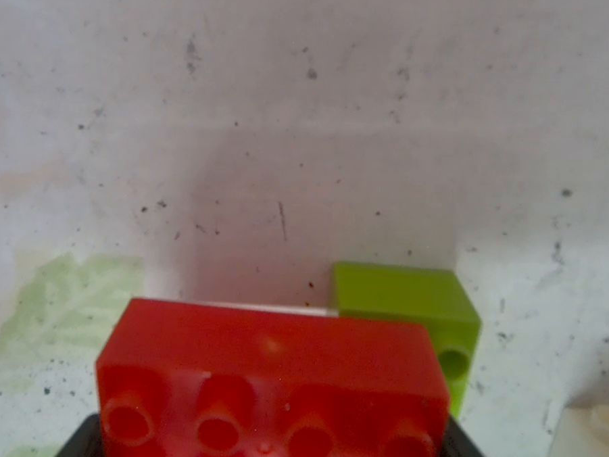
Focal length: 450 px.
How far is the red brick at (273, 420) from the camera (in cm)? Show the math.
Actual span ≈ 6.1 cm
Edge pixels: (100, 405), (443, 436)
Apparent span = √((443 - 100)² + (436 - 405)²) = 344 px
Distance from the camera = focal length · actual span / apparent span = 450 · 6.1 / 344 = 8.0 cm
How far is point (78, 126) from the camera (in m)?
0.11
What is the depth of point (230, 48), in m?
0.10
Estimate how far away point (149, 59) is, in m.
0.10
